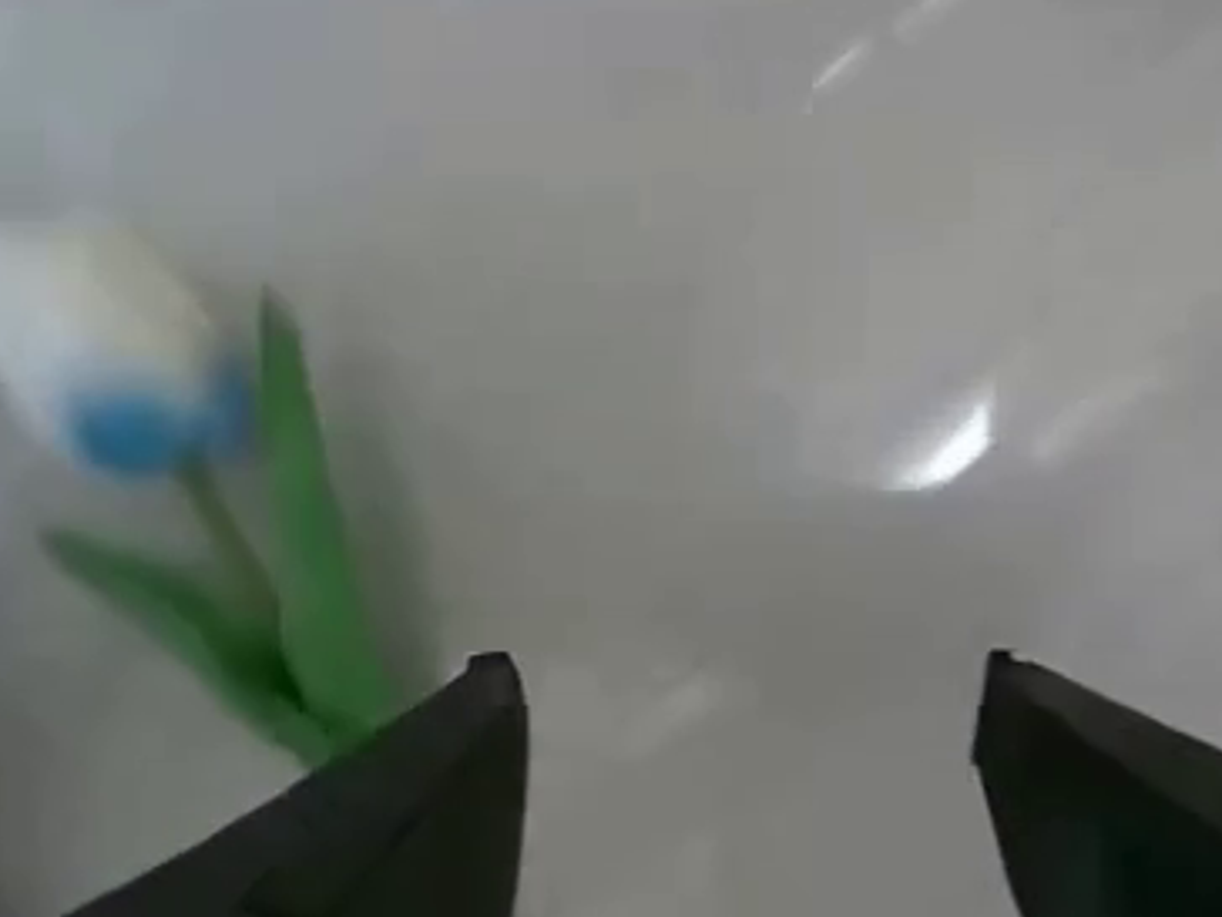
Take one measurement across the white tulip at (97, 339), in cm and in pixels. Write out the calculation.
True span ~ 3.4 cm
Opposite edges: (12, 399), (180, 282)
Span in the image = sqrt((180 - 12)**2 + (399 - 282)**2) = 205 px
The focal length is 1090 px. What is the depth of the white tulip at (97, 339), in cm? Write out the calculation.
Distance from the camera = focal length * true span / span in the image = 1090 * 3.4 / 205 = 18.1 cm
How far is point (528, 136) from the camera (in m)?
0.199
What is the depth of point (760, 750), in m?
0.209
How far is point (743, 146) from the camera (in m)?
0.198
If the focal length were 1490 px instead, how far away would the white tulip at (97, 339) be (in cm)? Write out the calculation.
Distance from the camera = focal length * true span / span in the image = 1490 * 3.4 / 205 = 24.7 cm
